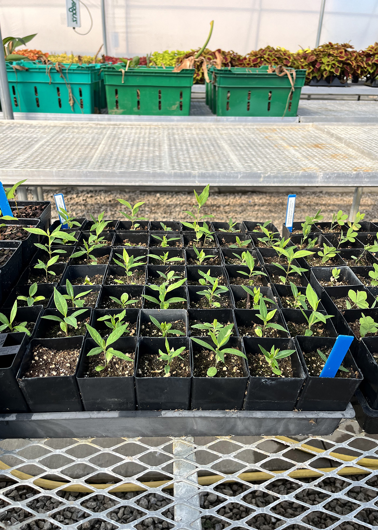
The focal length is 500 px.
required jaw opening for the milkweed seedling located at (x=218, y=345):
7 centimetres.
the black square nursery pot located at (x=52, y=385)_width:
8 centimetres.
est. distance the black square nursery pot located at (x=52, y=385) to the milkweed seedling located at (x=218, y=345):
22 centimetres.
